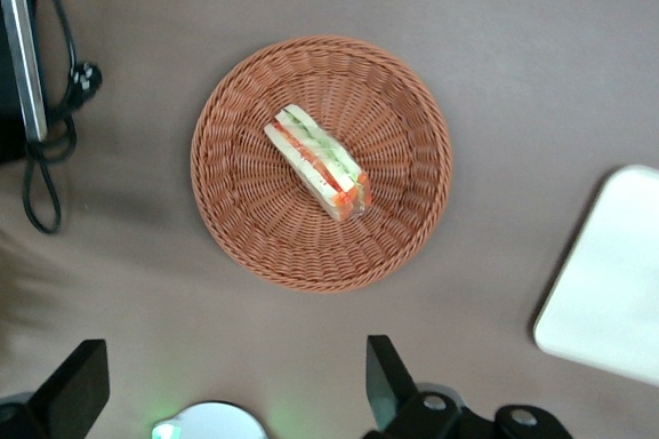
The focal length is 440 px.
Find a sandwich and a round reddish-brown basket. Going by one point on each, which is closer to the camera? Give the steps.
Sandwich: at (315, 161), depth: about 44.8 cm
Round reddish-brown basket: at (258, 223), depth: about 55.5 cm
Compare the depths: 44.8 < 55.5
Answer: sandwich
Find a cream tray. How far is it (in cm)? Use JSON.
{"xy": [612, 292], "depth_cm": 57.5}
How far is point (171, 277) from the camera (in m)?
0.60
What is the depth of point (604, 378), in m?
0.61
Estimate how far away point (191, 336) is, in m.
0.62
